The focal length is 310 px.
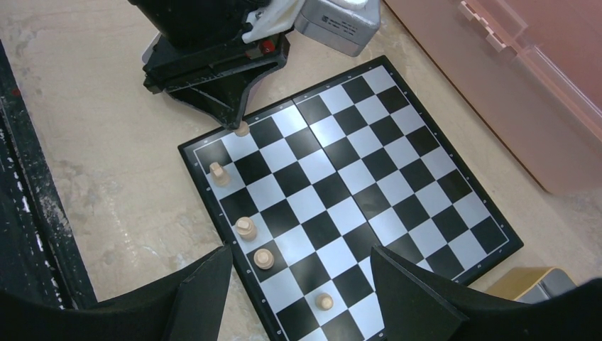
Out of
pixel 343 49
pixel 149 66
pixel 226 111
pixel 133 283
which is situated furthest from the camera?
pixel 133 283

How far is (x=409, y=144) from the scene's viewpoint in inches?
14.31

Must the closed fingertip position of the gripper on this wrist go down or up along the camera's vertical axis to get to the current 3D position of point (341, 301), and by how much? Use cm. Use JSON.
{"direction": "down", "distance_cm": 9.0}

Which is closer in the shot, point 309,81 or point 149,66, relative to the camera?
point 149,66

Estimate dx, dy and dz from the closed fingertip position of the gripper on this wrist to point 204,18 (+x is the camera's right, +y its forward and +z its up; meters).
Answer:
(-0.057, 0.031, 0.126)

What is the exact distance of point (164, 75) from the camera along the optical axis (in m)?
0.20

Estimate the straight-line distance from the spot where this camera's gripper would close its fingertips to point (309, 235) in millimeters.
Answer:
177

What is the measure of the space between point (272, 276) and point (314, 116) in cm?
18.5

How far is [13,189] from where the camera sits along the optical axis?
0.32 metres

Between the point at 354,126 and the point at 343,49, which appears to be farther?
the point at 354,126

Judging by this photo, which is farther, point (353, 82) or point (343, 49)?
point (353, 82)

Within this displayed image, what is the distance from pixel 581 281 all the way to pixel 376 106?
30.6 centimetres

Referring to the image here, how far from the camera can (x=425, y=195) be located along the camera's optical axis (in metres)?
0.35

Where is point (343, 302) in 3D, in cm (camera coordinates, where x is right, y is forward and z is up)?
(3.7, 30.3, -12.6)

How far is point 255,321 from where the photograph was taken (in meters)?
0.31

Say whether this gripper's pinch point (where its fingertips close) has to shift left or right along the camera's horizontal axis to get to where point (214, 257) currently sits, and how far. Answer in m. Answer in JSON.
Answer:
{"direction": "left", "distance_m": 0.033}

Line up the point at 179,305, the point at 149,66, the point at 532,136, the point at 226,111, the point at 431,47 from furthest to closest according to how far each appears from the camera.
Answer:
the point at 431,47
the point at 532,136
the point at 226,111
the point at 149,66
the point at 179,305

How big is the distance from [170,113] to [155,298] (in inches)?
13.25

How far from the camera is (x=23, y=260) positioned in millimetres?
303

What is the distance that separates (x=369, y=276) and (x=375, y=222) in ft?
0.18

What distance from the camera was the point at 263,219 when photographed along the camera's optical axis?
0.32 m

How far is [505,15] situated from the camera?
0.966 feet

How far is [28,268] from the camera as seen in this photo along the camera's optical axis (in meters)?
0.30

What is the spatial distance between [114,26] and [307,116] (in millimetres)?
287

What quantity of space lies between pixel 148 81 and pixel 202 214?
6.61 inches

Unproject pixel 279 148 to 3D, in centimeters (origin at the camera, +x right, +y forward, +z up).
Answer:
(-3.1, 34.9, 2.9)

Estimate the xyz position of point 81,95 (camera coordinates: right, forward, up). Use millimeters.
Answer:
(-271, 368, 95)
